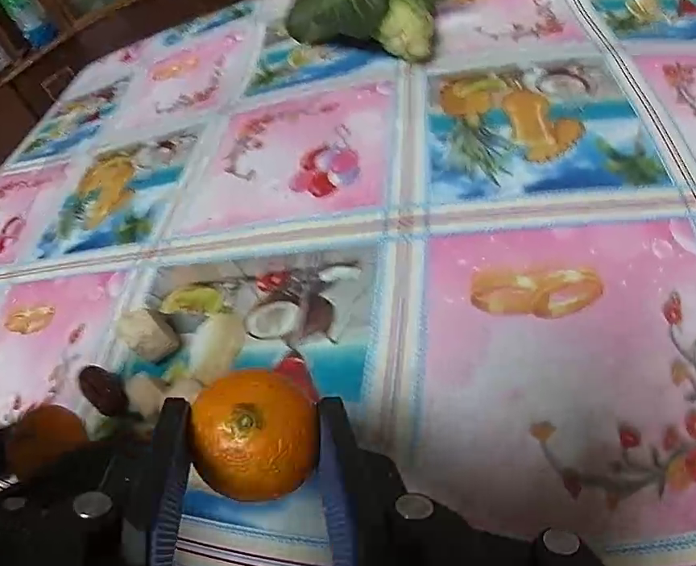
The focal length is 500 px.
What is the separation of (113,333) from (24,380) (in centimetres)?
6.8

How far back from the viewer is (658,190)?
199 mm

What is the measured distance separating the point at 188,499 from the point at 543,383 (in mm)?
138

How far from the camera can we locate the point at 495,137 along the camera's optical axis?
0.251 m

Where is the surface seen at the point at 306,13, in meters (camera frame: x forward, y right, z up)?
(0.348, -0.024, 0.211)

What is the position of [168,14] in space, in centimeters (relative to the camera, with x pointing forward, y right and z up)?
(114.6, -45.4, 73.7)

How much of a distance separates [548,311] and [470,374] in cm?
4.0

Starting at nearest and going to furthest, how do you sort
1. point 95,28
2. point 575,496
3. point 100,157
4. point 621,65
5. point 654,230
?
1. point 575,496
2. point 654,230
3. point 621,65
4. point 100,157
5. point 95,28

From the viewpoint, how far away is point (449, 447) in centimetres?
16.0

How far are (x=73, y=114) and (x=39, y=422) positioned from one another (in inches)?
17.89

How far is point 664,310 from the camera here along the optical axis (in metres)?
0.165

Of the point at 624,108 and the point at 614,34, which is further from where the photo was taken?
the point at 614,34

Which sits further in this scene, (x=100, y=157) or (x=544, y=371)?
(x=100, y=157)

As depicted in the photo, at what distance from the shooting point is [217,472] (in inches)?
4.12

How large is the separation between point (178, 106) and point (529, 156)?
0.307 m

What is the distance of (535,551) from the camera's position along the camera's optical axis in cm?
7.1

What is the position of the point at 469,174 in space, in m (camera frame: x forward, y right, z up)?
(0.239, 0.062, 0.053)

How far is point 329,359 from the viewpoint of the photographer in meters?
0.196

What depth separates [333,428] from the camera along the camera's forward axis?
0.348 ft

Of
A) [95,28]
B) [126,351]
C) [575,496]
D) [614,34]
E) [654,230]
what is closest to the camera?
[575,496]

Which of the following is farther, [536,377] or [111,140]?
[111,140]

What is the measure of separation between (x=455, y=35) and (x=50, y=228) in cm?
34.9

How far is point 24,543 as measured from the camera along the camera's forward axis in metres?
0.061
